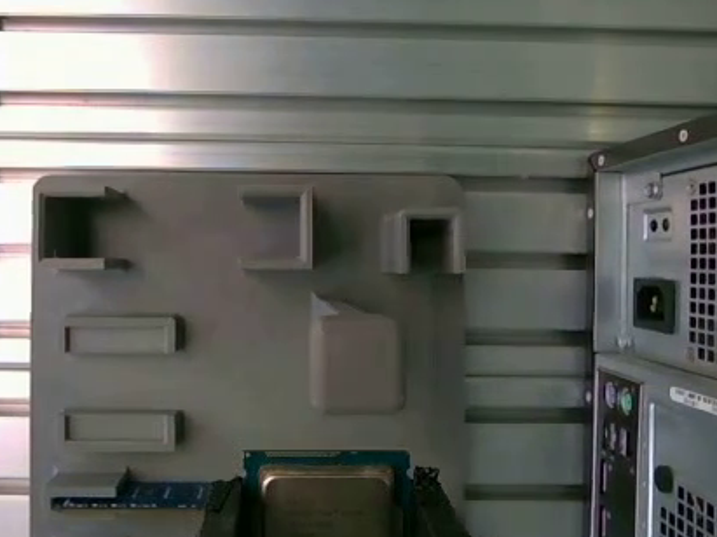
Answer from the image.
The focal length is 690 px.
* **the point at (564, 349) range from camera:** 37 cm
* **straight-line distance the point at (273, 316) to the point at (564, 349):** 15 cm
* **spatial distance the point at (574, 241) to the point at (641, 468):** 12 cm
